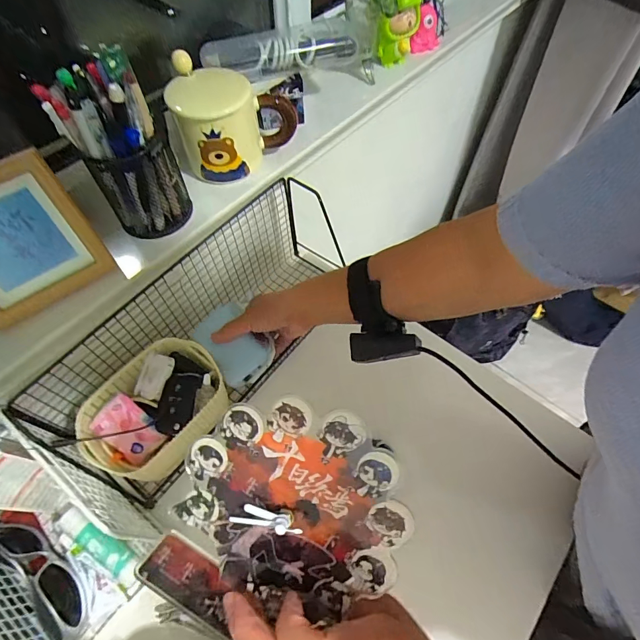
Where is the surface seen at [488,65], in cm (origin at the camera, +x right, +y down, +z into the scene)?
(36.1, -54.6, 85.7)

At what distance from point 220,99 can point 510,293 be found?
375mm

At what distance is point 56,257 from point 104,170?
0.311 ft

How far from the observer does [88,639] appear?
1.291 ft

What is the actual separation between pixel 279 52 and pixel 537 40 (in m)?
0.706

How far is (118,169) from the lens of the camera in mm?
359

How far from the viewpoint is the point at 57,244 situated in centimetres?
37.3

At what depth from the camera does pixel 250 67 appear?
1.472 ft

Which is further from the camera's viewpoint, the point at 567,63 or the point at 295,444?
the point at 567,63

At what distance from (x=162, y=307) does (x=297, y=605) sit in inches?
13.44

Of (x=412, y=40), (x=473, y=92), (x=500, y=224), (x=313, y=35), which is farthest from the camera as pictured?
(x=473, y=92)

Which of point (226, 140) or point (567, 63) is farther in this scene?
point (567, 63)

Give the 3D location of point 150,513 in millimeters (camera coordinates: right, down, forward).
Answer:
(-191, 218, 449)

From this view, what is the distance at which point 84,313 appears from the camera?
1.307 feet

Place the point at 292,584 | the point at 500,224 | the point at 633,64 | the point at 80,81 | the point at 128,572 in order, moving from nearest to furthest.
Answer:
the point at 292,584 < the point at 500,224 < the point at 80,81 < the point at 128,572 < the point at 633,64

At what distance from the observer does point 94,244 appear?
1.241 ft

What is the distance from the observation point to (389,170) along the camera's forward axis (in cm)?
82.5

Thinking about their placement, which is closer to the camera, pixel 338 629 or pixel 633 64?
pixel 338 629

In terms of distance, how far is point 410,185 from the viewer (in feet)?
3.150

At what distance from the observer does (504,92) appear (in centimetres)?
95.7

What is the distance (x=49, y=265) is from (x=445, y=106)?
0.777 metres

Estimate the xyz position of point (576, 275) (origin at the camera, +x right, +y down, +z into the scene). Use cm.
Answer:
(17.3, -3.0, 27.0)

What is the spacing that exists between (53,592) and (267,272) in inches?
17.38
